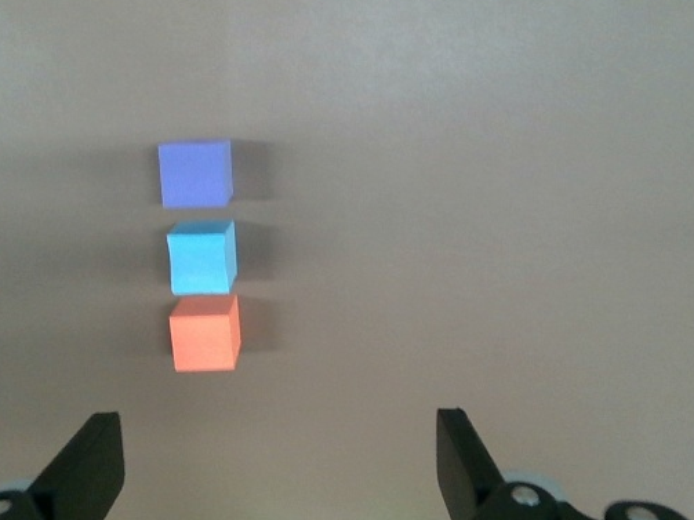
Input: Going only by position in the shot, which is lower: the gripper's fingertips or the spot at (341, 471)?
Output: the spot at (341, 471)
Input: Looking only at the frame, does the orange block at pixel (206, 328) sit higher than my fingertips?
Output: yes
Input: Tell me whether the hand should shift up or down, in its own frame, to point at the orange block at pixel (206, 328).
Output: down
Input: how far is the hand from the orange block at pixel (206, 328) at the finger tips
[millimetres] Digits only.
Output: 398
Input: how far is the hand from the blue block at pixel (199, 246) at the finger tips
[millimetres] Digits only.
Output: 377
